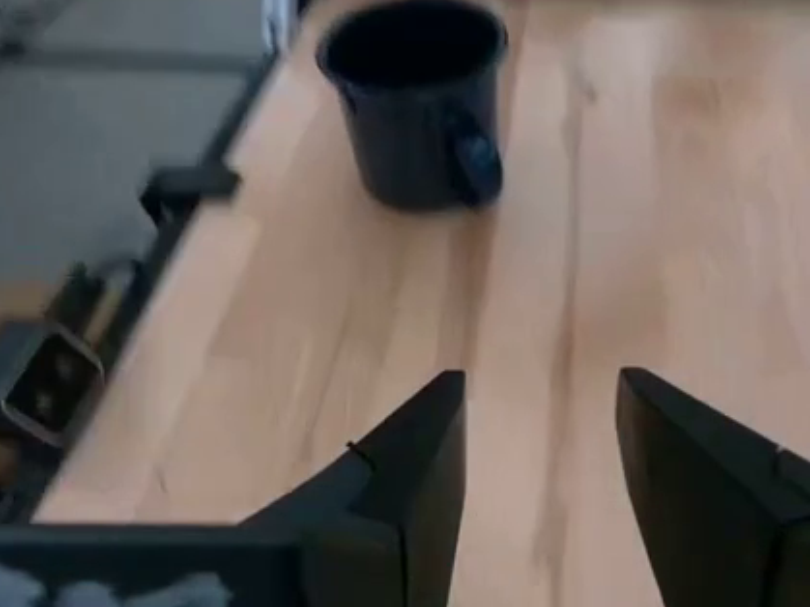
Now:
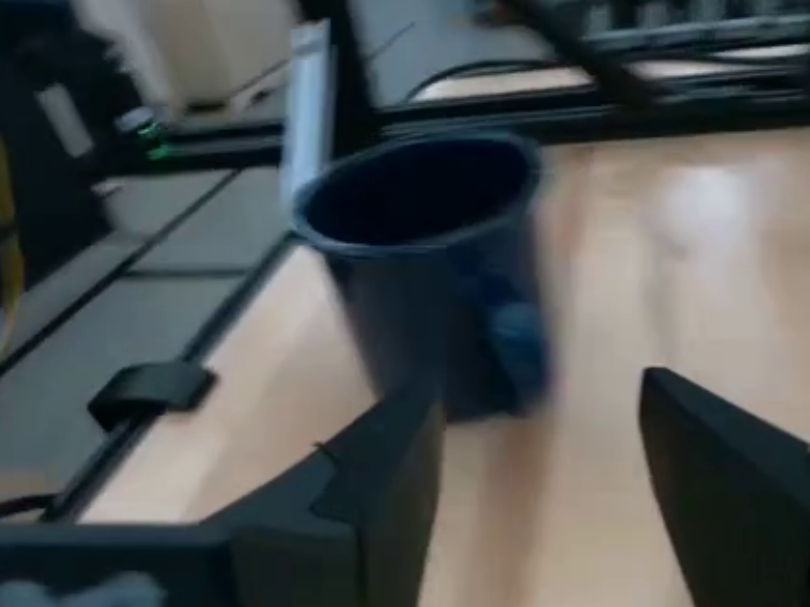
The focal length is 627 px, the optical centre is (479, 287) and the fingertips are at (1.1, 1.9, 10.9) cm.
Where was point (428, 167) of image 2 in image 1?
[414, 23]
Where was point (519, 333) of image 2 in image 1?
[484, 163]
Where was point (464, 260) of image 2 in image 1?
[448, 105]
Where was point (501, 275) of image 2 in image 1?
[471, 115]
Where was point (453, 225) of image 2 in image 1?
[439, 76]
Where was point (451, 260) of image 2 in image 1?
[439, 106]
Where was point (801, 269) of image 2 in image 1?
[678, 122]
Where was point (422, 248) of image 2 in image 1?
[418, 96]
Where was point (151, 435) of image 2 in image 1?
[200, 223]
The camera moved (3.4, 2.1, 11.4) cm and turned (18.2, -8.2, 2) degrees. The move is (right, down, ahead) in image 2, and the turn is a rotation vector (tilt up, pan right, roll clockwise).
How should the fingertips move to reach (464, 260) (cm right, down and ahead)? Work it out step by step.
Match in image 1: (448, 105)
Lens distortion: small
With the camera's turn undone = (448, 105) rotated by (-18.2, 8.2, -2) degrees = (535, 309)
Disparity in x = 535 − 464 = 71 px
Pixels from centre = 535 − 479 = 56 px
Depth = (focal length × move right − pixels from centre × move ahead) ÷ disparity = (627 × 3.4 − 56 × 11.4) ÷ 71 = (2131.8 − 638.4) ÷ 71 = 1493.4 ÷ 71 = 21.0 cm
Right of the camera = (x − centre x) × depth ÷ focal length = (464 − 479) × 21.0 ÷ 627 = -0.5 cm
Down from the camera = (y − centre y) × depth ÷ focal length = (260 − 287) × 21.0 ÷ 627 = -0.9 cm
Offset = (right, down, depth) − fingertips = (-0.5, -0.9, 21.0) − (1.1, 1.9, 10.9) = (-1.6, -2.8, 10.1) cm
Between the fingers? no
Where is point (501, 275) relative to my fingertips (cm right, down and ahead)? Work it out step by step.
Match in image 1: (471, 115)
Lens distortion: small
With the camera's turn undone = (471, 115) rotated by (-18.2, 8.2, -2) degrees = (558, 317)
Disparity in x = 558 − 501 = 57 px
Pixels from centre = 558 − 479 = 79 px
Depth = (focal length × move right − pixels from centre × move ahead) ÷ disparity = (627 × 3.4 − 79 × 11.4) ÷ 57 = (2131.8 − 900.6) ÷ 57 = 1231.2 ÷ 57 = 21.6 cm
Right of the camera = (x − centre x) × depth ÷ focal length = (501 − 479) × 21.6 ÷ 627 = 0.8 cm
Down from the camera = (y − centre y) × depth ÷ focal length = (275 − 287) × 21.6 ÷ 627 = -0.4 cm
Offset = (right, down, depth) − fingertips = (0.8, -0.4, 21.6) − (1.1, 1.9, 10.9) = (-0.3, -2.3, 10.7) cm
Between the fingers? no
